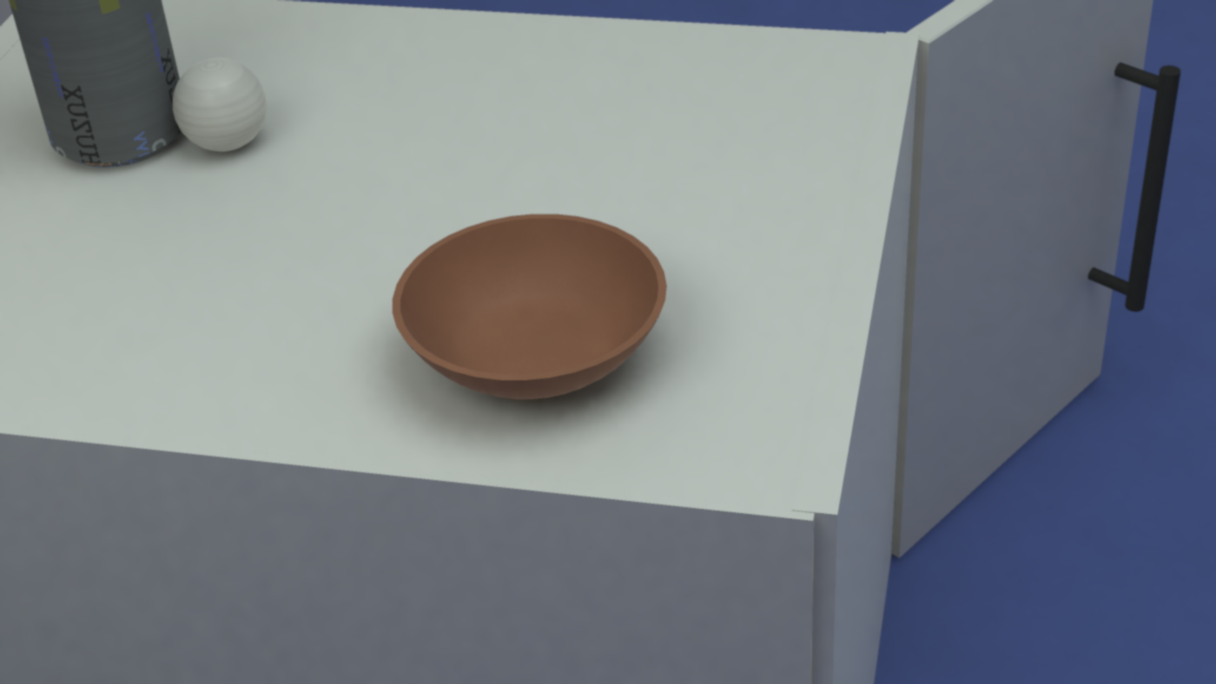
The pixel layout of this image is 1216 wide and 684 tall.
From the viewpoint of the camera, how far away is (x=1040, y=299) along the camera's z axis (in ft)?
3.445

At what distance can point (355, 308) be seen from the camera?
0.709 m

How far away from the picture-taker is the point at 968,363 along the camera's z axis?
1013 mm

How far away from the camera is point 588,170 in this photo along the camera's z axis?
0.774 meters

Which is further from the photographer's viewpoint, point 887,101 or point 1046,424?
point 1046,424

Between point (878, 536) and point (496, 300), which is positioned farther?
point (878, 536)

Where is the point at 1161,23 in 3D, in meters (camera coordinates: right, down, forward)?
(0.451, -0.259, 1.506)

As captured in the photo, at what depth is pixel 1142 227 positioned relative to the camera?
103.8cm

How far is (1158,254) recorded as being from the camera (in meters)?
1.263

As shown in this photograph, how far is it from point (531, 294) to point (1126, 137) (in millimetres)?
485

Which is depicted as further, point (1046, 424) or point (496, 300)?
point (1046, 424)

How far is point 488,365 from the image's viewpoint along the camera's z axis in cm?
67.1

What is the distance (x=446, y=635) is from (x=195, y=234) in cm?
20.1

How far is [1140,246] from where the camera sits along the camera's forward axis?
1.045 m

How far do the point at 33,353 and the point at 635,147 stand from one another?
0.854 feet

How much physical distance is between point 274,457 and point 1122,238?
80.0 cm

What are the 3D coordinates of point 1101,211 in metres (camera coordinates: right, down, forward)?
(0.284, -0.075, 1.063)
